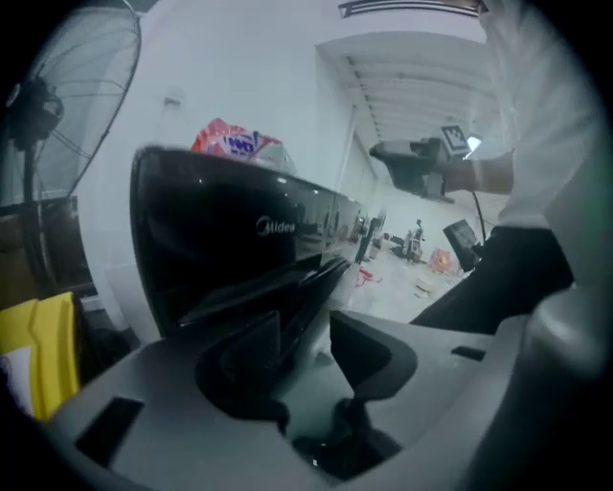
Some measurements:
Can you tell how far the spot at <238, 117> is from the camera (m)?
~0.642 meters

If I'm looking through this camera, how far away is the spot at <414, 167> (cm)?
~22.8 centimeters

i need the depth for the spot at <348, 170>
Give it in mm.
~2581 millimeters

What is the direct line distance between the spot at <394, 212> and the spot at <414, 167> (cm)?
~639.8 centimeters

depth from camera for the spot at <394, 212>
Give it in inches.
~215.9 inches

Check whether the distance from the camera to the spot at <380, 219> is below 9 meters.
yes

